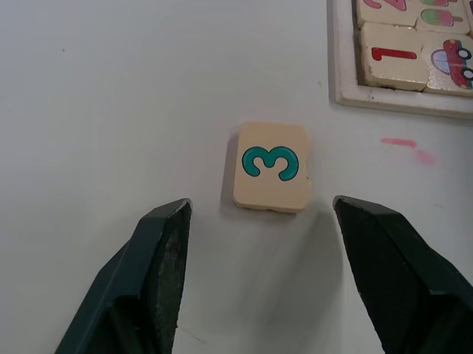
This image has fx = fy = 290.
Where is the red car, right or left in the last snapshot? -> right
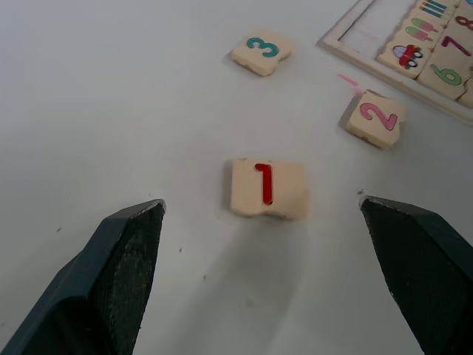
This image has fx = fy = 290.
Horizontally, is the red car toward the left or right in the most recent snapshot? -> right
